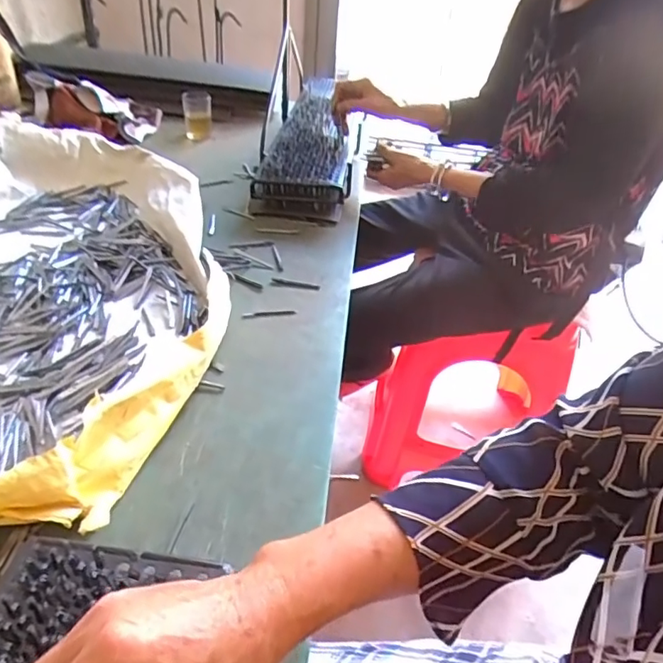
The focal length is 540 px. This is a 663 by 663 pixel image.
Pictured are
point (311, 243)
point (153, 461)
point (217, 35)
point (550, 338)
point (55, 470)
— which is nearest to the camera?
point (55, 470)

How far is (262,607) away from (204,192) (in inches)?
33.12

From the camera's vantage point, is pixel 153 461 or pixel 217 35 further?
pixel 217 35

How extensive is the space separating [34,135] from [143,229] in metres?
0.29

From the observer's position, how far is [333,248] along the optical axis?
836mm

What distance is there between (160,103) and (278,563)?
4.037ft

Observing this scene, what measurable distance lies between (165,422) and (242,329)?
18.1 cm

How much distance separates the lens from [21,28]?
1.83 metres

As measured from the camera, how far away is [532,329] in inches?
37.23

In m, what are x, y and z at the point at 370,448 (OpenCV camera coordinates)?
(0.094, 0.280, 1.294)

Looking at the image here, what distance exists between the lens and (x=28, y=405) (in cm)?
53.0

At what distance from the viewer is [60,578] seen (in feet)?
1.10

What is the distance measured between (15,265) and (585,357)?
0.96 meters

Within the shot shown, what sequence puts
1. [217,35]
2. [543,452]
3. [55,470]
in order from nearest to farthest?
[543,452], [55,470], [217,35]

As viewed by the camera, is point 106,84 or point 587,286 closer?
point 587,286

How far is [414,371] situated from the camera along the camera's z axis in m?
1.02

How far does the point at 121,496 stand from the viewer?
47.1 centimetres

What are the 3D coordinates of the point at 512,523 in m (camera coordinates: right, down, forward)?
(0.100, 0.107, 0.302)

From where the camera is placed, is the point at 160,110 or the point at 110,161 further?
the point at 160,110

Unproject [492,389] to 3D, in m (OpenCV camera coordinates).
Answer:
(0.457, 0.164, 1.545)

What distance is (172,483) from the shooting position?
487mm

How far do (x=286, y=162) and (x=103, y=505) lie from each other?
654 mm

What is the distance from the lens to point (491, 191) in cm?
93.1
